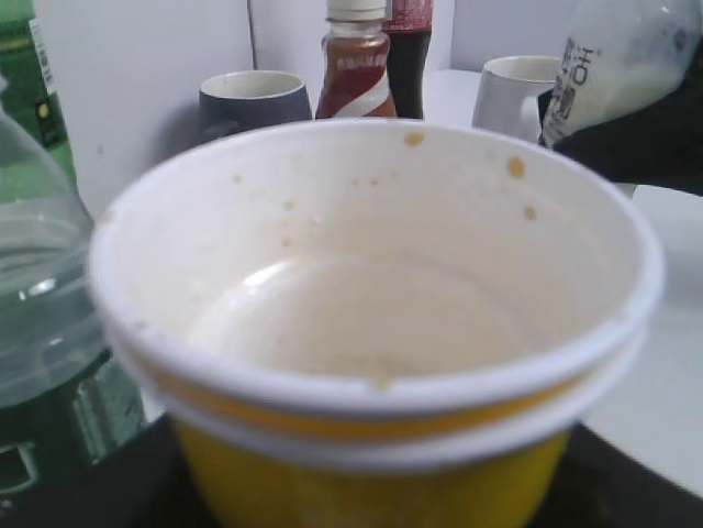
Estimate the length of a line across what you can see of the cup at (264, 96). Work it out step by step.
Actual size ~ 7.8 cm
Opposite edges: (200, 111), (305, 88)
Apparent size = sqrt((305 - 200)**2 + (111 - 88)**2) = 107 px
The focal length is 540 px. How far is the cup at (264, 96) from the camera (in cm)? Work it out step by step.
Distance = focal length * actual size / apparent size = 540 * 7.8 / 107 = 39.4 cm
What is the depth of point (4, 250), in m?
0.14
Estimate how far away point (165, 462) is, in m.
0.07
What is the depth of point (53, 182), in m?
0.16
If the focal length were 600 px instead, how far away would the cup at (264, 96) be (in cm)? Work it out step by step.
Distance = focal length * actual size / apparent size = 600 * 7.8 / 107 = 43.7 cm
